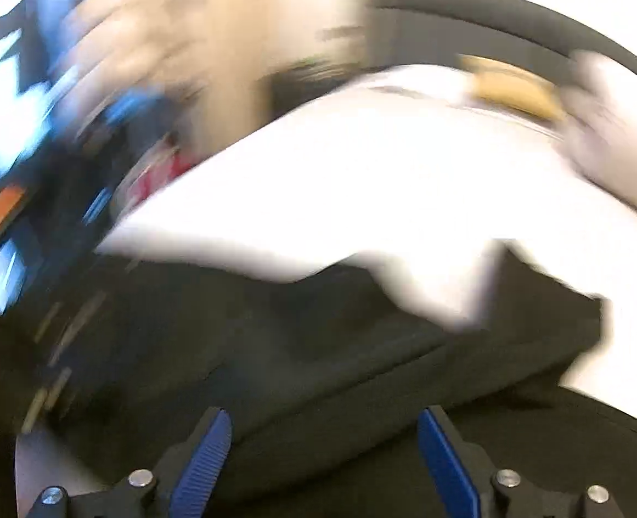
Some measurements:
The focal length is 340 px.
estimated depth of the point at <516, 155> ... 84.9 cm
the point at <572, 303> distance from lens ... 35.4 cm
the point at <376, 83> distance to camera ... 150.3 cm
